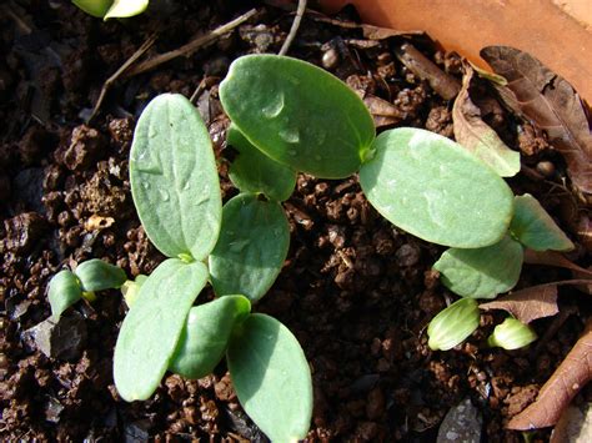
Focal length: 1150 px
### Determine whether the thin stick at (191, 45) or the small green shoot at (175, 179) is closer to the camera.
The thin stick at (191, 45) and the small green shoot at (175, 179) differ in depth, and the closer of them is the small green shoot.

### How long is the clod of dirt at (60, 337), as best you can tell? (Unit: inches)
From one end to the other, the clod of dirt at (60, 337) is roughly 0.6 in.

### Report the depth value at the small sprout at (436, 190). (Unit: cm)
The z-distance from the camera to the small sprout at (436, 190) is 26.6 cm.

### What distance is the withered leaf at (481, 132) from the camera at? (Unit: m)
The depth of the withered leaf at (481, 132) is 0.299 m.

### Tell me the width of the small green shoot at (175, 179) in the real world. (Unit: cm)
Side to side, the width of the small green shoot at (175, 179) is about 2.0 cm.

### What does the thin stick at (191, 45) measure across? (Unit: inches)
To grasp the thin stick at (191, 45), the gripper must open about 0.1 in.

